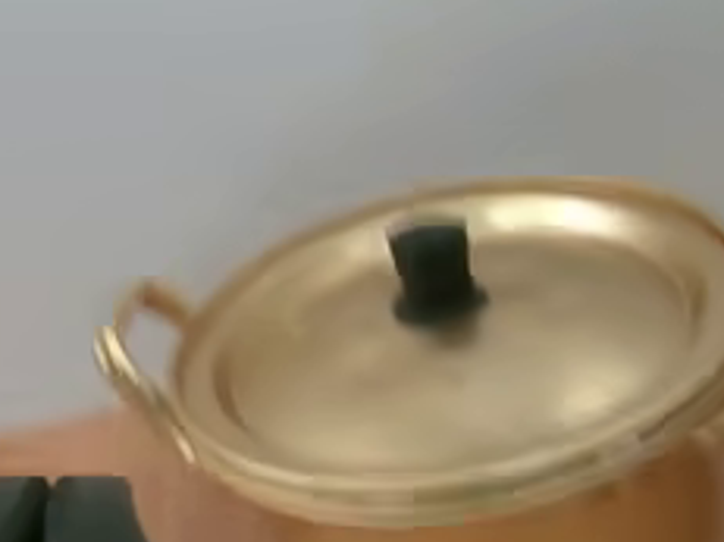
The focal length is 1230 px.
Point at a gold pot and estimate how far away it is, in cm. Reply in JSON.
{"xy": [471, 383], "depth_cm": 31.8}
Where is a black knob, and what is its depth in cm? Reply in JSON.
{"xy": [430, 249], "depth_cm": 33.8}
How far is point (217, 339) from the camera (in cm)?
37.7
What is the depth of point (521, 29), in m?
0.46
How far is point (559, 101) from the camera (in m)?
0.47
